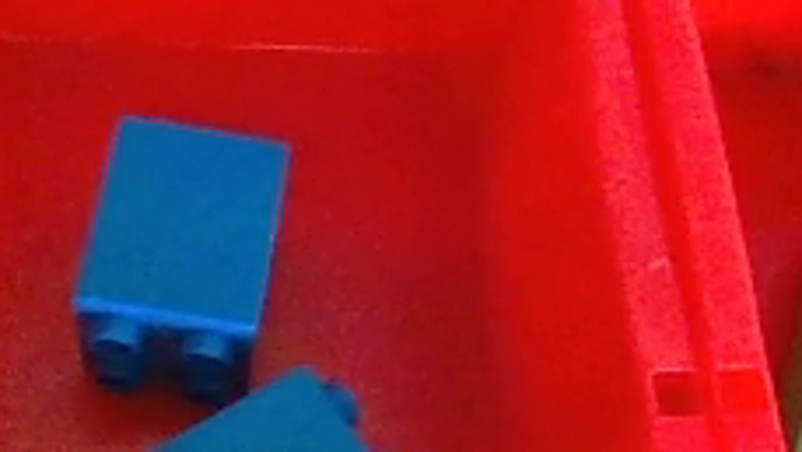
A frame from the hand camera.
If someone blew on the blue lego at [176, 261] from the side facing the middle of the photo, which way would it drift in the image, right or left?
left

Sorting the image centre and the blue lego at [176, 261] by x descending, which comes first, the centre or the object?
the centre

